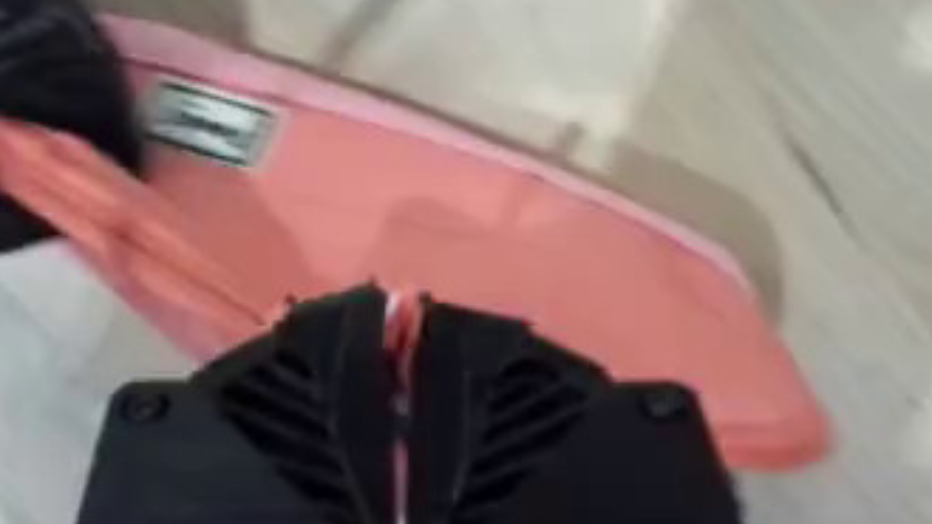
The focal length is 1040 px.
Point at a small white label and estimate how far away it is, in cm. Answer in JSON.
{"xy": [211, 123], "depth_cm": 27.4}
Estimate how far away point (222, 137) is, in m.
0.27
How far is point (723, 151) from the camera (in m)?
0.29
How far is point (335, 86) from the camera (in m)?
0.30
